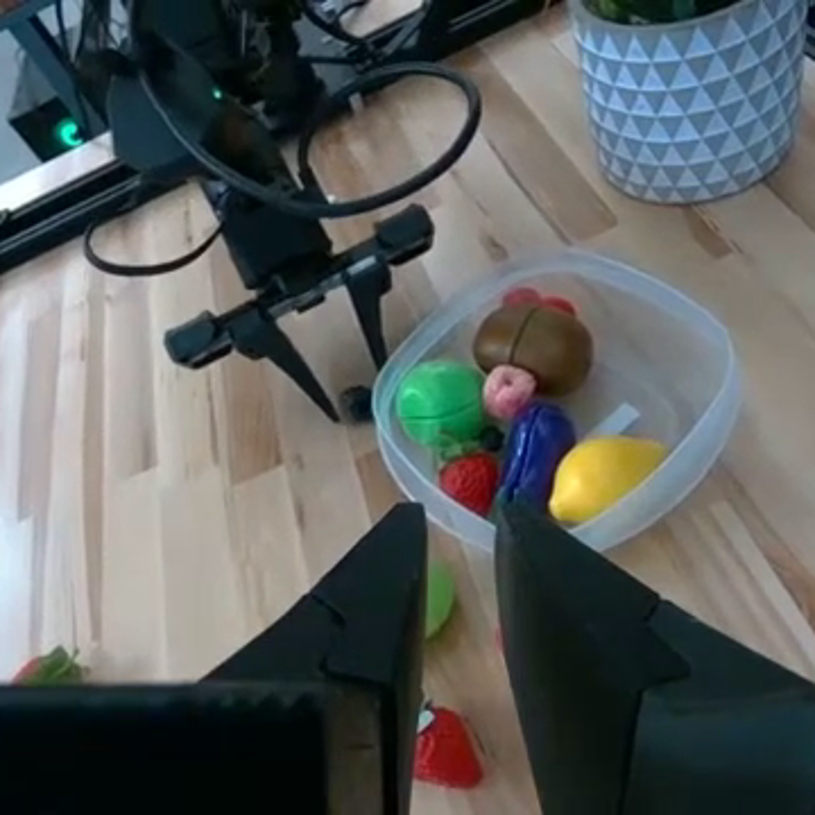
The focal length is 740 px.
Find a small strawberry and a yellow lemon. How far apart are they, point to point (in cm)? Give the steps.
Small strawberry: pixel (449, 761), depth ≈ 31.4 cm
Yellow lemon: pixel (610, 465), depth ≈ 33.0 cm
Gap across the image ≈ 14.6 cm
Depth gap = 33.0 - 31.4 = 1.6 cm
Total distance = √(gap across the image² + depth gap²) = √(14.6² + 1.6²) = 14.7 cm
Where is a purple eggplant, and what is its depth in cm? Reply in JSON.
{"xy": [544, 433], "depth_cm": 36.7}
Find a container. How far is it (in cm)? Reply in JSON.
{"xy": [664, 365], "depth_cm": 41.4}
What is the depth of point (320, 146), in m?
0.67
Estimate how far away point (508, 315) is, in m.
0.41
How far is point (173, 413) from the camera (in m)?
0.53
